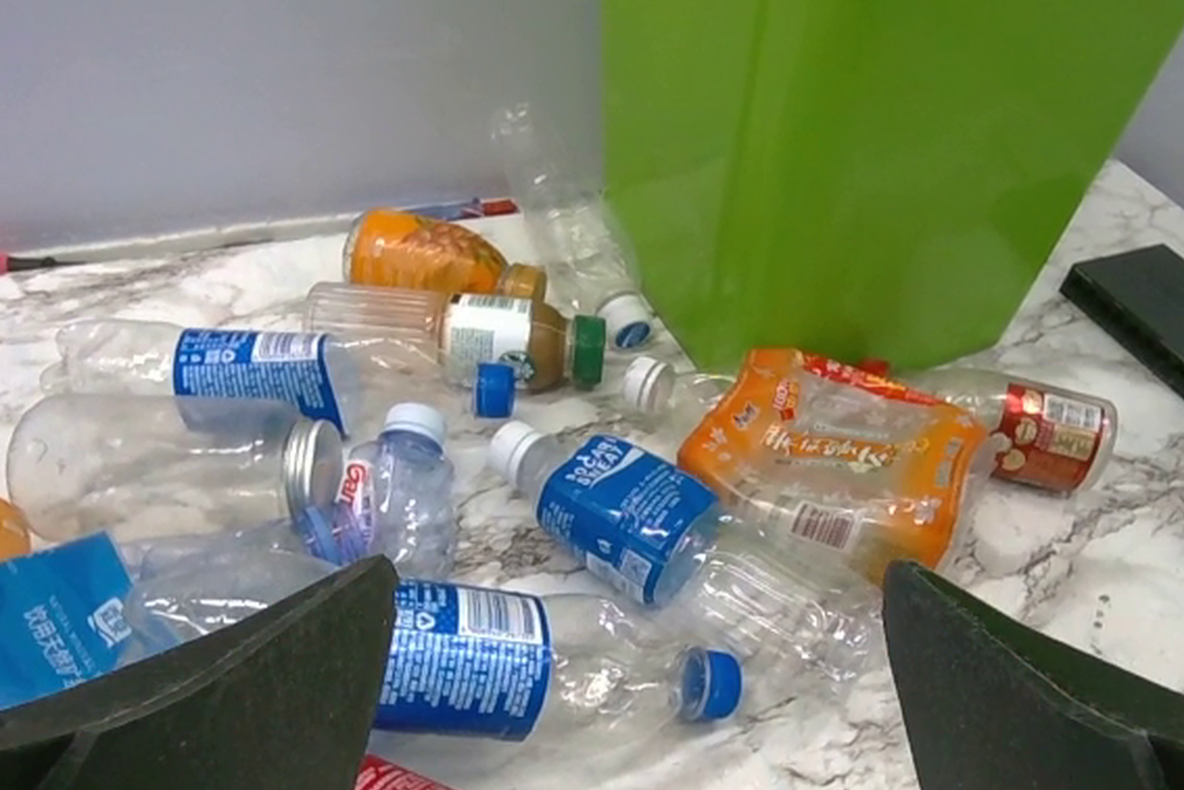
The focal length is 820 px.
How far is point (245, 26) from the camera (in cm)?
50.5
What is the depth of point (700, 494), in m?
0.390
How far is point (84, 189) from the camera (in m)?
0.538
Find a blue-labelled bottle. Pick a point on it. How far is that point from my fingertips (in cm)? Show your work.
Where the fingertips would meet: at (637, 580), depth ≈ 14.9 cm
Blue-labelled bottle: at (642, 523), depth ≈ 36.9 cm
Forward = object depth - fingertip depth = 36.9 - 14.9 = 22.0 cm
Right of the fingertips ≈ -0.8 cm
Down from the fingertips ≈ 0.2 cm
Total distance = √(forward² + right² + down²) = √(22.0² + (-0.8)² + 0.2²) = 22.0 cm
